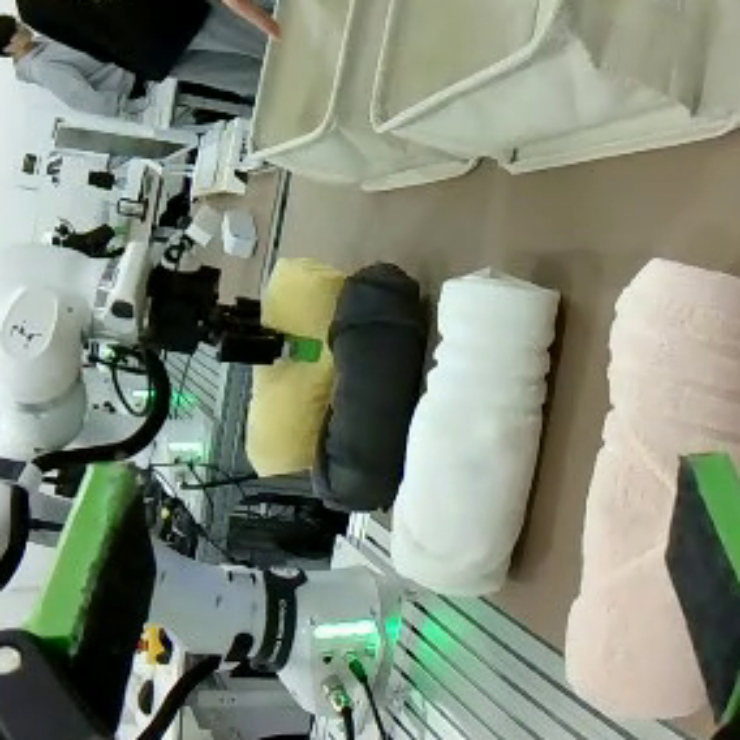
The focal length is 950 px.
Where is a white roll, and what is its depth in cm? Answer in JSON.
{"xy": [475, 426], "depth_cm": 58.6}
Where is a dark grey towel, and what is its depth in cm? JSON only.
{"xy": [379, 332], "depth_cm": 77.8}
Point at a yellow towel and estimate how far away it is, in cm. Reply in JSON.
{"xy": [290, 392], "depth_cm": 90.7}
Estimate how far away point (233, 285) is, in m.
2.306
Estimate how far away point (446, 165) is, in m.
0.808
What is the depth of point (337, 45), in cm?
100.4
